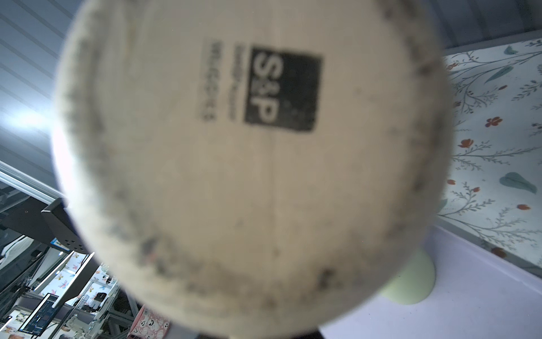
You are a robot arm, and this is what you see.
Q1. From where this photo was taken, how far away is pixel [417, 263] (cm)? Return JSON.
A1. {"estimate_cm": 21.4}

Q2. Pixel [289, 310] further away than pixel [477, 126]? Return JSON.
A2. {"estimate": false}

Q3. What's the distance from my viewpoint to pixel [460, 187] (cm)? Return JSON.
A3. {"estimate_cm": 26.0}

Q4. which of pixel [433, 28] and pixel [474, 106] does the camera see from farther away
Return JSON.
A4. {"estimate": "pixel [433, 28]"}

